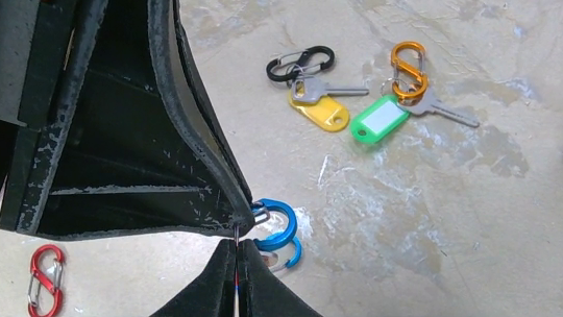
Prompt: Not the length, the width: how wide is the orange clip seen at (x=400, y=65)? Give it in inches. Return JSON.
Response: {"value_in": 0.7}

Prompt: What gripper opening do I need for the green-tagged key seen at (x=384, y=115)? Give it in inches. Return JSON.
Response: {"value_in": 0.9}

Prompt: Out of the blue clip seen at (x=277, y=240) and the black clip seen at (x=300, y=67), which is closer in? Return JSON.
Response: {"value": "blue clip"}

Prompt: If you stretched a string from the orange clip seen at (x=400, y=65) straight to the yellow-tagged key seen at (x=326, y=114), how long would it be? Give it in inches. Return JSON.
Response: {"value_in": 2.5}

